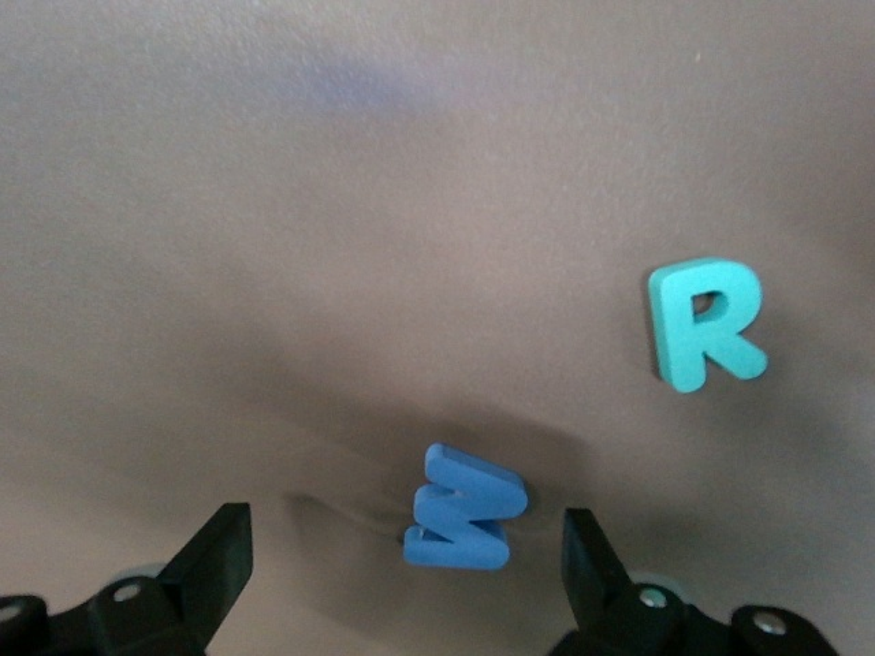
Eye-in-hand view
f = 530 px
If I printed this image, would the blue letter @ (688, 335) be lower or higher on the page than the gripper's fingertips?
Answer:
Higher
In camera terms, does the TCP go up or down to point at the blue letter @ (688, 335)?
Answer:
Up
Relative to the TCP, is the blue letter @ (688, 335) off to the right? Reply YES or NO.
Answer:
YES
